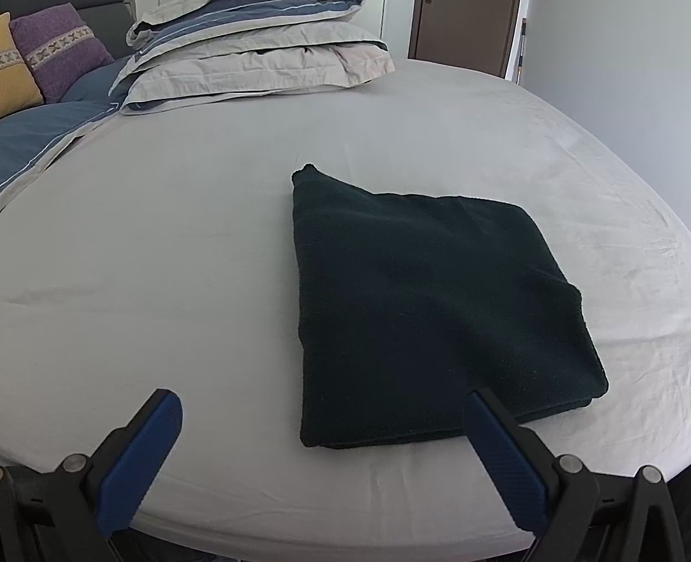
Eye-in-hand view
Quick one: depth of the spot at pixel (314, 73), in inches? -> 28.6 inches.
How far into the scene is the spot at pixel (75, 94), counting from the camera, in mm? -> 757 millimeters.
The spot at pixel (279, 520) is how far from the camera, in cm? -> 16.9 centimeters.
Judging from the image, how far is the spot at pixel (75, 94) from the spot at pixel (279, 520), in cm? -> 131.2 centimeters.
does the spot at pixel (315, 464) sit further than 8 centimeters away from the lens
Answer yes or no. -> Yes.
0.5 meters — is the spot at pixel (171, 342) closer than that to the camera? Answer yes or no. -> Yes.
